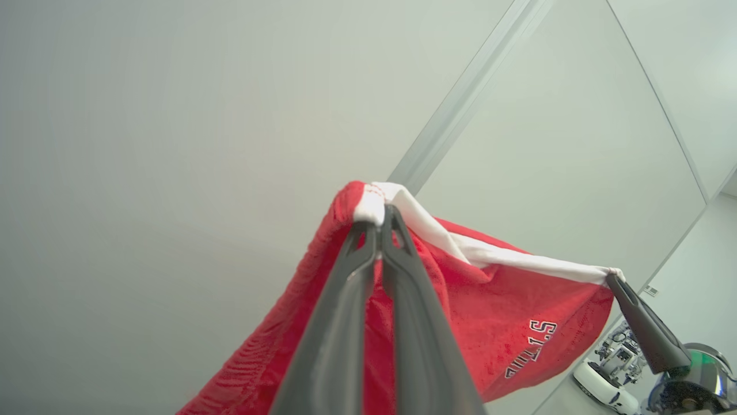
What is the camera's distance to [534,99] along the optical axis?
1.943 feet

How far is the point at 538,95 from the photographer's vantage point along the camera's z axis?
59.1 centimetres

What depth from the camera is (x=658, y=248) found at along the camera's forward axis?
913 millimetres

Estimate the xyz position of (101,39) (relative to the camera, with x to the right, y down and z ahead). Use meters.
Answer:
(-0.293, -0.175, 0.289)

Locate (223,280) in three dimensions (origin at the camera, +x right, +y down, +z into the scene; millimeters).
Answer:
(-237, 132, 454)

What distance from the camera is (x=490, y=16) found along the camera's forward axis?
48.6 cm

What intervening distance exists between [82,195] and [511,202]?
0.78 meters

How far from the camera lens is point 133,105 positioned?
0.32 metres

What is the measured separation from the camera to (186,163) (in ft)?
1.22

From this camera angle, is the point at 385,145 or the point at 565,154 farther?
the point at 565,154

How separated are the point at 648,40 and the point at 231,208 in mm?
943

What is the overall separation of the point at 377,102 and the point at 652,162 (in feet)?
2.83

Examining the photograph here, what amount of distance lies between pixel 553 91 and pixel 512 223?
12.46 inches

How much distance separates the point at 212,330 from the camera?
1.578 feet

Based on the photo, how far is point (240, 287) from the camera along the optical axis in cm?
47.3

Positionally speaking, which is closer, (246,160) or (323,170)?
(246,160)
